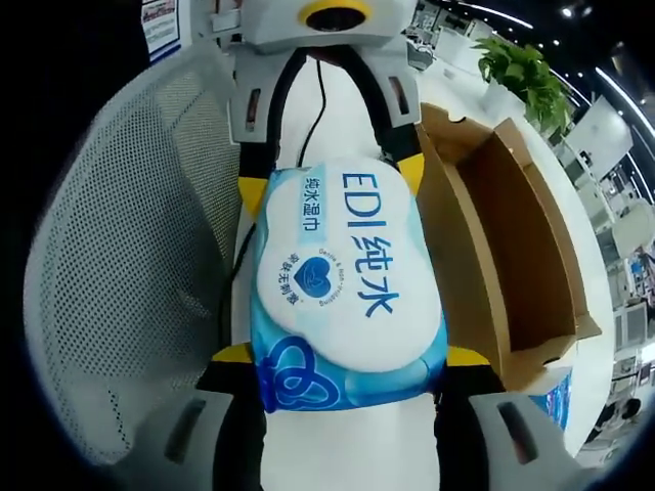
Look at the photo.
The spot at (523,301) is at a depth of 7.3 inches.
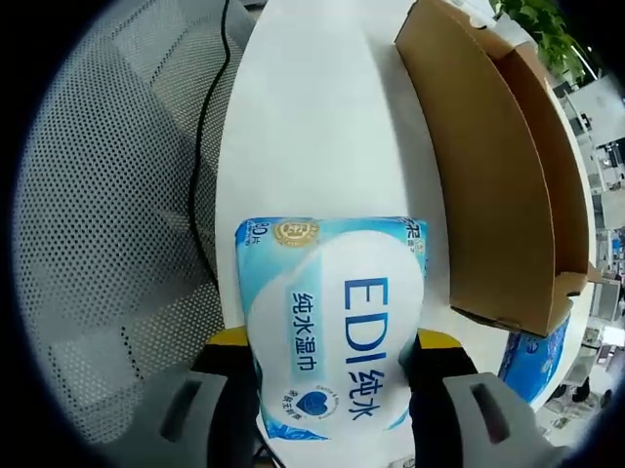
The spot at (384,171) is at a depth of 5.4 inches.
